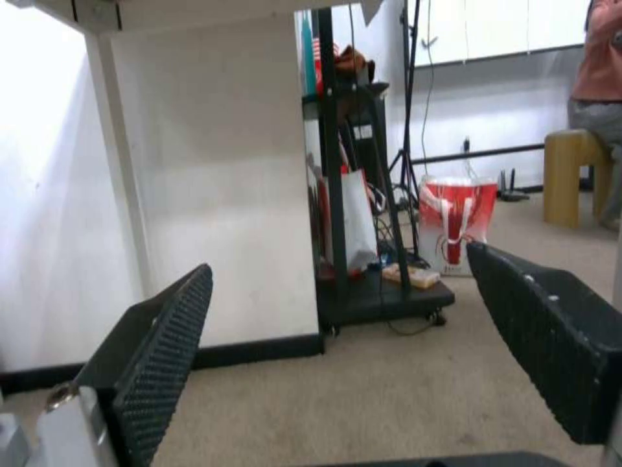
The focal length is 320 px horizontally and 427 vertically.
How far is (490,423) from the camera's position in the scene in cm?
62.3

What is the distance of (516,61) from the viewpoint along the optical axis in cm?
280.1

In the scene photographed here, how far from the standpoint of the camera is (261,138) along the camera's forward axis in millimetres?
834

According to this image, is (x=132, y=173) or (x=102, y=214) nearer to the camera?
(x=132, y=173)

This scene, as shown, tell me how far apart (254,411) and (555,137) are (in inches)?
79.98

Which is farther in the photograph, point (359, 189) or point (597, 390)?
point (359, 189)

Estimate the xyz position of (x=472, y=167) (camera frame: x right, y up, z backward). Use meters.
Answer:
(1.442, 0.494, -2.833)

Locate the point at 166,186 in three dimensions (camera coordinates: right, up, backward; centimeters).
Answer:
(-39.3, 10.9, -85.0)

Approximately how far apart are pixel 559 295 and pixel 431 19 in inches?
111.44

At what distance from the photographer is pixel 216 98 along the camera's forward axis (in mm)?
816

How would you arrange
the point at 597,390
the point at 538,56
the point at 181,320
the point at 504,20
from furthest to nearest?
the point at 538,56 → the point at 504,20 → the point at 181,320 → the point at 597,390

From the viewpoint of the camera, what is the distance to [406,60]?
2.456 meters

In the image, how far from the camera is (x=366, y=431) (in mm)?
639

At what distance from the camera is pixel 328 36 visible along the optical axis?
0.918 metres

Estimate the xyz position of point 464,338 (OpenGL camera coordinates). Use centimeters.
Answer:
(44.3, -21.2, -91.6)

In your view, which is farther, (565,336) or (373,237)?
(373,237)

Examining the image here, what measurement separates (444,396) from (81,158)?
1018 millimetres

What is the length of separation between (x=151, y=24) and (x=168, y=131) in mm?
204

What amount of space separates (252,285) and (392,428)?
46.1cm

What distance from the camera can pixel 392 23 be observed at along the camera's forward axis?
2.627 metres

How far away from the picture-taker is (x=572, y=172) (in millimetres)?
1773

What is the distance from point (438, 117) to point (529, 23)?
0.824 m

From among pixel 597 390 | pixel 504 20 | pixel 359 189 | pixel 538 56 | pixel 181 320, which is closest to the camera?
pixel 597 390
